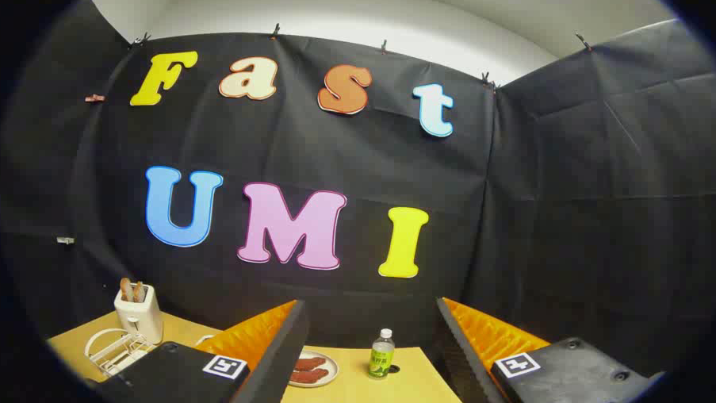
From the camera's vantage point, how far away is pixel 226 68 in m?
0.816

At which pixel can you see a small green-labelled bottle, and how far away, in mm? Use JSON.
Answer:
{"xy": [381, 355], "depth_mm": 562}

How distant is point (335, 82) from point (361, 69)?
0.137 m

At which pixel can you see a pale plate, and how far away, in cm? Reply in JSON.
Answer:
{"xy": [332, 369], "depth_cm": 60.2}

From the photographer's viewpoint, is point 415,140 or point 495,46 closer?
point 415,140

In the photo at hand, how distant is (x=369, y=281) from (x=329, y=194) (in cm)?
37.1

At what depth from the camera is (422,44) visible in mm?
1102

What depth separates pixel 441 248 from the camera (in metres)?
0.944

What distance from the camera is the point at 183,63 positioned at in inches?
30.21

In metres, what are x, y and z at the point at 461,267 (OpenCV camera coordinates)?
(0.411, 0.308, 0.957)

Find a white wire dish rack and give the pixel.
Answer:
(113, 351)

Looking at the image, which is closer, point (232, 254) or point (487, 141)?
point (232, 254)

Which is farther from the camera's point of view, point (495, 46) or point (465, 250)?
point (495, 46)

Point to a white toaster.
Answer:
[139, 312]

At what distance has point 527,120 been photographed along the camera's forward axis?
95.1 centimetres

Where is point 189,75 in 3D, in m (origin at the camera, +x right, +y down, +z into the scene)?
(-0.708, -0.583, 0.778)

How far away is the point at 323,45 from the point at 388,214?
2.791ft

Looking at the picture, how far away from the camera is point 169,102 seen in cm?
75.8

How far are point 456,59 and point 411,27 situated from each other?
338mm

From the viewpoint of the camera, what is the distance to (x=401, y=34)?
108.9 centimetres

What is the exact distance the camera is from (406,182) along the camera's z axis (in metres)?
0.935
